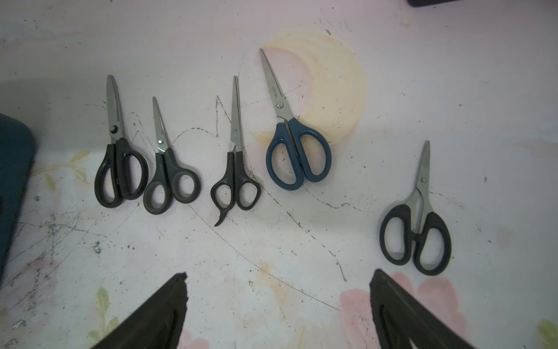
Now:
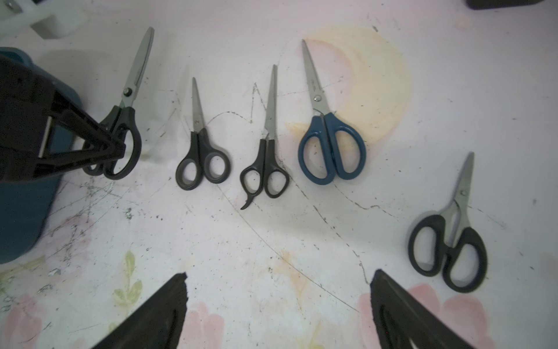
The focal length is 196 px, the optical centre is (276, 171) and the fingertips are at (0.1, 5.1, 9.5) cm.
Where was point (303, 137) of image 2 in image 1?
[270, 145]
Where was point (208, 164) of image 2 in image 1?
[176, 184]
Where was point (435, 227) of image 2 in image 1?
[402, 217]
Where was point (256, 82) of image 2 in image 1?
[218, 95]
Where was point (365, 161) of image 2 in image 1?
[331, 162]
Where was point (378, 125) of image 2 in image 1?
[340, 125]
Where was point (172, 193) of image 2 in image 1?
[142, 219]
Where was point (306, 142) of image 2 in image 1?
[273, 150]
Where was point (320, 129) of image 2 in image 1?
[285, 135]
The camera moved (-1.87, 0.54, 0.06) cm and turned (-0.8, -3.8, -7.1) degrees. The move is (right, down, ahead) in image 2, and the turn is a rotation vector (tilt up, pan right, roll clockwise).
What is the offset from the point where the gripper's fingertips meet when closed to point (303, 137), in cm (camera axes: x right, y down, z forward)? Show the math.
Same point in image 1: (270, 145)
Lens distortion: small
Without the rotation = (270, 145) rotated by (0.8, 3.8, 7.1) degrees = (286, 142)
Disparity in x = 286 − 303 = -17 px
Pixels from centre = 286 − 276 = 10 px
Depth = (focal length × move right − pixels from centre × move ahead) ÷ disparity = (196 × (-1.87) − 10 × 0.06) ÷ (-17) = (-366.52 − 0.6) ÷ (-17) = -367.12 ÷ (-17) = 21.6 cm
Right of the camera ≈ 3.1 cm
Down from the camera ≈ -3.5 cm
From the fingertips = (right, down, depth) − fingertips = (3.1, -3.5, 21.6) − (0.1, 5.1, 9.5) = (3.0, -8.6, 12.1) cm
Would the fingertips close on that exact spot? no
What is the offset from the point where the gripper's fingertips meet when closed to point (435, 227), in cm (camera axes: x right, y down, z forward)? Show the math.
Same point in image 1: (402, 217)
Lens distortion: small
Without the rotation = (402, 217) rotated by (0.8, 3.8, 7.1) degrees = (414, 233)
Disparity in x = 414 − 435 = -21 px
Pixels from centre = 414 − 276 = 138 px
Depth = (focal length × move right − pixels from centre × move ahead) ÷ disparity = (196 × (-1.87) − 138 × 0.06) ÷ (-21) = (-366.52 − 8.28) ÷ (-21) = -374.8 ÷ (-21) = 17.8 cm
Right of the camera ≈ 14.5 cm
Down from the camera ≈ 4.8 cm
From the fingertips = (right, down, depth) − fingertips = (14.5, 4.8, 17.8) − (0.1, 5.1, 9.5) = (14.4, -0.3, 8.3) cm
Would the fingertips close on that exact spot? no
